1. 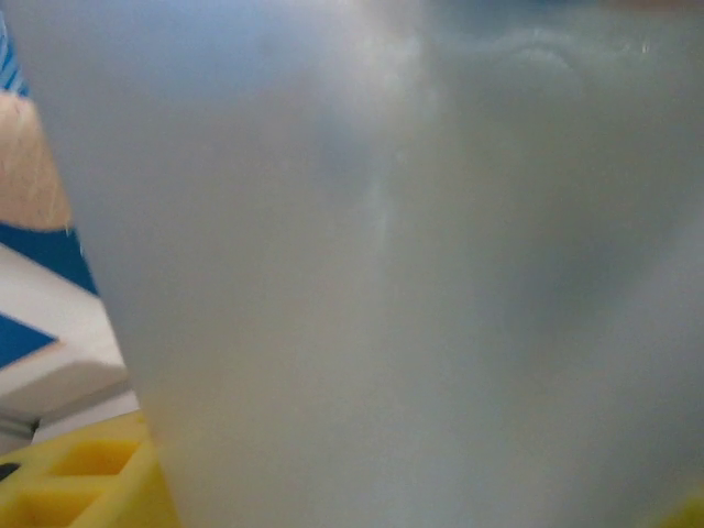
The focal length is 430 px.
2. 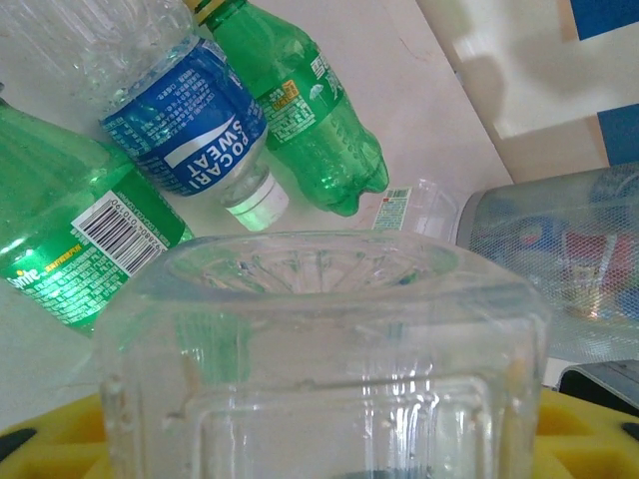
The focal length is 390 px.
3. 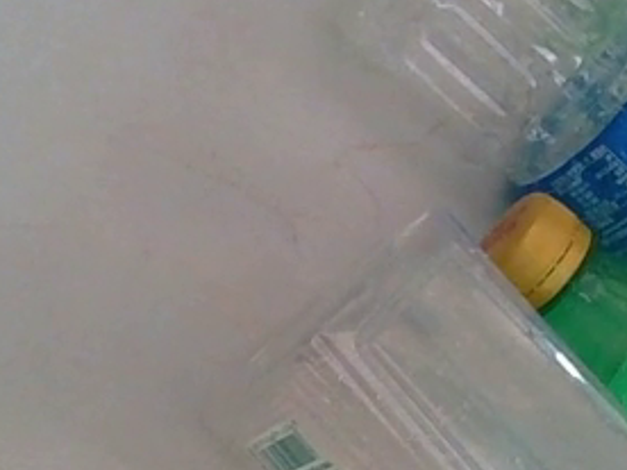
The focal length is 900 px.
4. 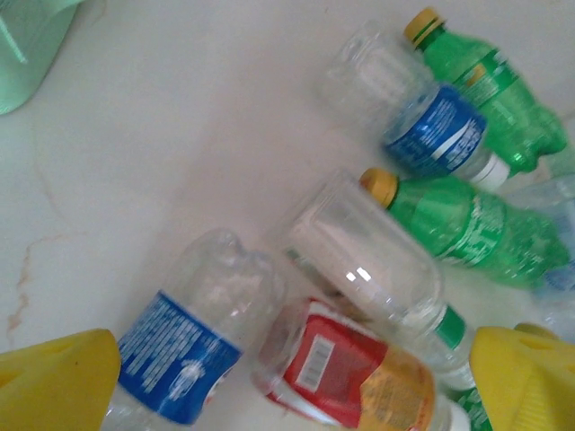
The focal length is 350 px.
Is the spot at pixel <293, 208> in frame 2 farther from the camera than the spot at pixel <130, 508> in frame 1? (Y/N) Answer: Y
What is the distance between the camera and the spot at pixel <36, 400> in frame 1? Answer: 779 mm
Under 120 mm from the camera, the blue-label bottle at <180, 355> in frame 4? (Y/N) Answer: N
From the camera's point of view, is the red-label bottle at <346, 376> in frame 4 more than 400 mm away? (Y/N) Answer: N
